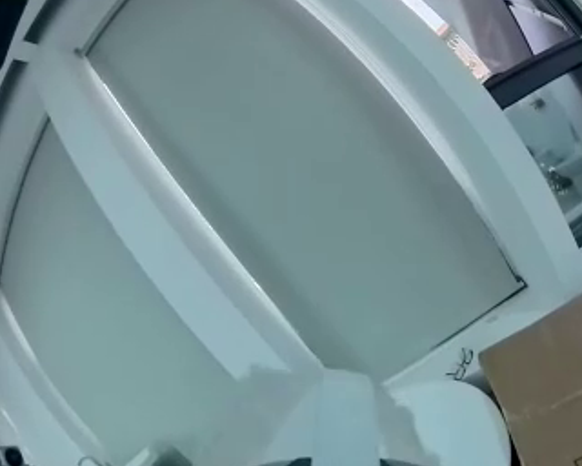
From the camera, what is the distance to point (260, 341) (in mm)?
802

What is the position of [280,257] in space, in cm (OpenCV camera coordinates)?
(-3.3, 7.9, 91.0)

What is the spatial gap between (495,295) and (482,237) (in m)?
0.20

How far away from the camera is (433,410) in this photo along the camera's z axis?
0.46 meters

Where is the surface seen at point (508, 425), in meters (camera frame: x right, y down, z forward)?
(0.329, 0.275, 0.264)

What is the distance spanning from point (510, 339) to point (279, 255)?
0.70 metres

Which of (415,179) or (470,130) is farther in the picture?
(415,179)

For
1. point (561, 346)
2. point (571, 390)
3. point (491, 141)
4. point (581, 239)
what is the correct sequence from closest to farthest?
point (571, 390) < point (561, 346) < point (491, 141) < point (581, 239)

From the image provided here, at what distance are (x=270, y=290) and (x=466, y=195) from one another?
2.271ft

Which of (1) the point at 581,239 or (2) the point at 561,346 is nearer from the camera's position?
(2) the point at 561,346

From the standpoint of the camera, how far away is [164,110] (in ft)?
3.36

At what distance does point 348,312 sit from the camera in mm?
850

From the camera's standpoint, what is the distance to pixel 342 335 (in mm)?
859

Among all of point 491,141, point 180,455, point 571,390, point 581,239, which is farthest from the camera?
point 180,455

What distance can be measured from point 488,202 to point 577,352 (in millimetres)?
497

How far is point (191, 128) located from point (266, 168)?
0.32m

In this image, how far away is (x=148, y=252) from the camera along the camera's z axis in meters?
0.90

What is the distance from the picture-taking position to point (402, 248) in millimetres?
792

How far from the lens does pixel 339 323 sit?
861 millimetres

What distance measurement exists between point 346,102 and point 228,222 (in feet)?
1.74

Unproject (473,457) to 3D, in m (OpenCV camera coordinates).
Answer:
(0.291, 0.351, 0.279)

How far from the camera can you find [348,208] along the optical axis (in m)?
0.84
